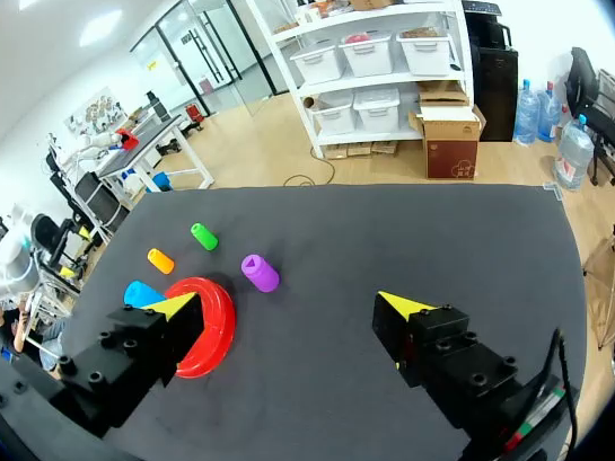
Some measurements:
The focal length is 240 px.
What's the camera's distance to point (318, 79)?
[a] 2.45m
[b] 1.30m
[b]
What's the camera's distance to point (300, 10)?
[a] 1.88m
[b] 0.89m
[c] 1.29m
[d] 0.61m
[b]
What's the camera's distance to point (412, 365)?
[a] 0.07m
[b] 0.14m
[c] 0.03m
[a]
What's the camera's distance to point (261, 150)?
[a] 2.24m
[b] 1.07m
[a]
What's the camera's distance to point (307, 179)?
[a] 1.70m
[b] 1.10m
[a]
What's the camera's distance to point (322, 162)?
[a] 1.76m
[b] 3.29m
[a]
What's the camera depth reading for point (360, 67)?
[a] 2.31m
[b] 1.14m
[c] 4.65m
[b]
